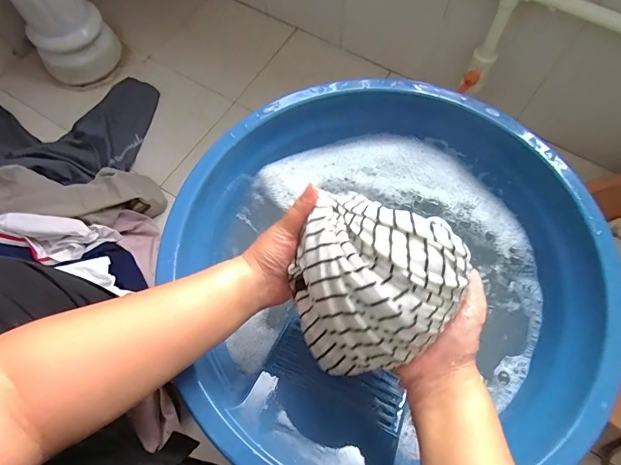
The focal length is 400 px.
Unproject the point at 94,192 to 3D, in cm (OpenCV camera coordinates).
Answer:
(-46.7, -8.7, 86.0)

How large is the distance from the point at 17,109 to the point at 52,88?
0.355 feet

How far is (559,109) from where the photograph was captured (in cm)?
89.1

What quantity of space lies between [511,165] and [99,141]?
0.89 m

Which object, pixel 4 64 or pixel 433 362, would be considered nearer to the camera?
pixel 433 362

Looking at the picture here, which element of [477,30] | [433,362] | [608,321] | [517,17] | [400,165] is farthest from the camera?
[477,30]

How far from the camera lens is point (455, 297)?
0.30 metres

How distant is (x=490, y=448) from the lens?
28.5 cm

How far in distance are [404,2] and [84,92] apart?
0.88 metres

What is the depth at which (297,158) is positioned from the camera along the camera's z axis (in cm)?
55.5

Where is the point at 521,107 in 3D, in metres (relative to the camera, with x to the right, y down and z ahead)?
(0.491, -0.292, 0.922)

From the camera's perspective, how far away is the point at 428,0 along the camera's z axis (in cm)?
85.5

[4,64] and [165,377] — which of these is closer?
[165,377]

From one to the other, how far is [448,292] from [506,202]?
29.5cm

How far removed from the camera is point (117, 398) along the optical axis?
0.991ft

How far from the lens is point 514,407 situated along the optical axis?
0.43m

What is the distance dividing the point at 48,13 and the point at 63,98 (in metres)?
0.21

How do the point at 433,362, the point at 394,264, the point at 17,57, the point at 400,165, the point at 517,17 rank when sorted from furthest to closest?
the point at 17,57
the point at 517,17
the point at 400,165
the point at 433,362
the point at 394,264

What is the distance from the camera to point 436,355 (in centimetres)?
32.2

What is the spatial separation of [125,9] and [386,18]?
31.53 inches

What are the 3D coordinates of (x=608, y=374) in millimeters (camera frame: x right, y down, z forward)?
(288, 138, 383)

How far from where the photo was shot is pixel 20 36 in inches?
40.09
